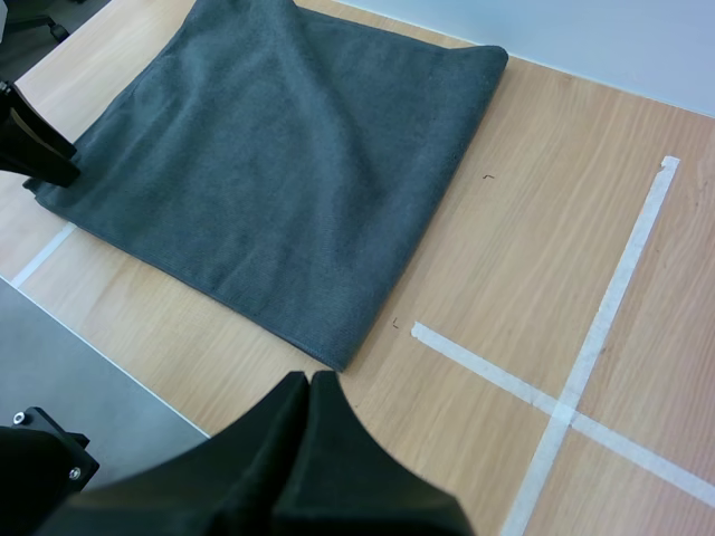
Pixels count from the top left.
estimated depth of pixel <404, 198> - 37 centimetres
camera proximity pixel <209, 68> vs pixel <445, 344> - pixel <445, 344>
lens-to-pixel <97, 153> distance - 43 centimetres
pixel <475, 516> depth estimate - 27 centimetres
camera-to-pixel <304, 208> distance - 38 centimetres
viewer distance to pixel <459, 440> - 29 centimetres
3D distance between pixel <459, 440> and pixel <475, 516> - 5 centimetres
